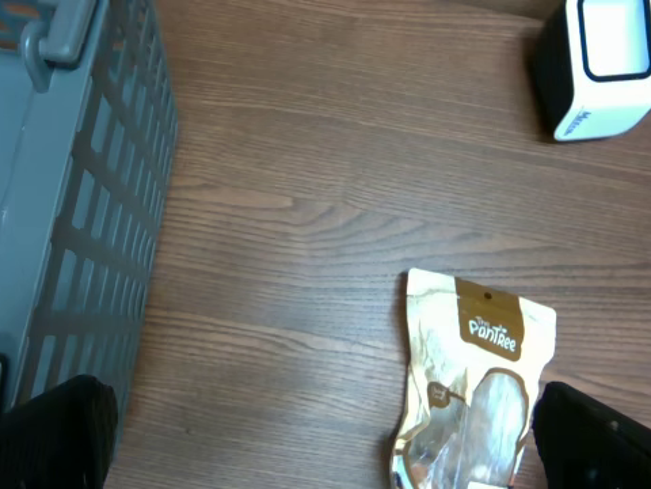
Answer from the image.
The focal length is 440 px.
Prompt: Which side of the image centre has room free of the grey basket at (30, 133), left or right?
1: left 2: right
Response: 2

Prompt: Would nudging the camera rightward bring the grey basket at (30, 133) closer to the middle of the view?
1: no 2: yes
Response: 1

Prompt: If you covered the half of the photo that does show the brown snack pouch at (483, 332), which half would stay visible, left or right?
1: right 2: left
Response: 2

